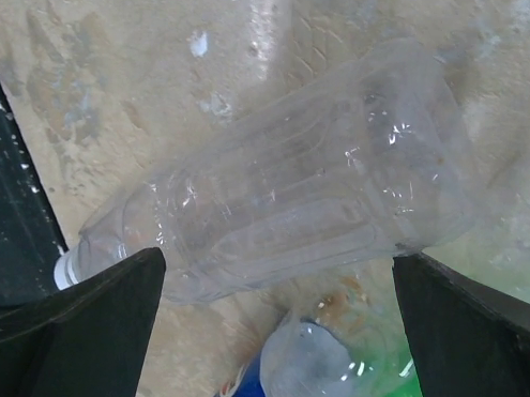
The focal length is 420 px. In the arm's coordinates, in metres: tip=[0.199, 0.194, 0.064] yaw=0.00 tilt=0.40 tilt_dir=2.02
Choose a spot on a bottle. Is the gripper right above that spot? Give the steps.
Bottle: pixel (312, 179)
Spot straight below the gripper: (298, 184)
Error right in the image ~ 0.007 m
Error up in the image ~ 0.010 m
Image right, in the arm's axes = (cos(yaw), sin(yaw)) = (cos(0.00), sin(0.00)) = (1.000, 0.000)
Image up, in the arm's axes = (-sin(yaw), cos(yaw)) = (0.000, 1.000)
Move = error right * image right + error up * image up = 0.007 * (1.000, 0.000) + 0.010 * (0.000, 1.000) = (0.007, 0.010) m
Target = tip + move = (0.199, 0.194) + (0.007, 0.010) = (0.206, 0.204) m
Length of the move = sqrt(0.007**2 + 0.010**2) = 0.012 m
Lined up (within 0.02 m)? 0.012 < 0.02, so yes
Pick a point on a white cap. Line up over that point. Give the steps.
White cap: pixel (64, 277)
Spot straight below the gripper: (298, 184)
Error right in the image ~ -0.116 m
Error up in the image ~ -0.049 m
Image right, in the arm's axes = (cos(yaw), sin(yaw)) = (cos(0.00), sin(0.00)) = (1.000, 0.000)
Image up, in the arm's axes = (-sin(yaw), cos(yaw)) = (0.000, 1.000)
Move = error right * image right + error up * image up = -0.116 * (1.000, 0.000) + (-0.049) * (0.000, 1.000) = (-0.116, -0.049) m
Target = tip + move = (0.199, 0.194) + (-0.116, -0.049) = (0.083, 0.145) m
Length of the move = sqrt((-0.116)**2 + (-0.049)**2) = 0.126 m
Lined up to begin with (within 0.02 m)? 0.126 >= 0.02, so no
